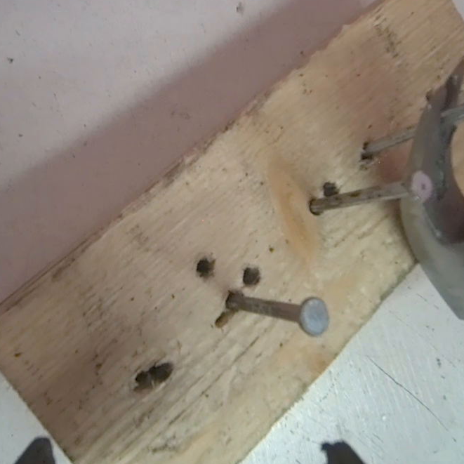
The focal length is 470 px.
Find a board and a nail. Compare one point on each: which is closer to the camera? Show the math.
Board: pixel (156, 385), depth ≈ 13.8 cm
Nail: pixel (310, 315), depth ≈ 10.8 cm
Comparison: 10.8 < 13.8
Closer: nail
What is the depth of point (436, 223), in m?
0.154
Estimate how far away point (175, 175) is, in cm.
14.5
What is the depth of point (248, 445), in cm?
14.5
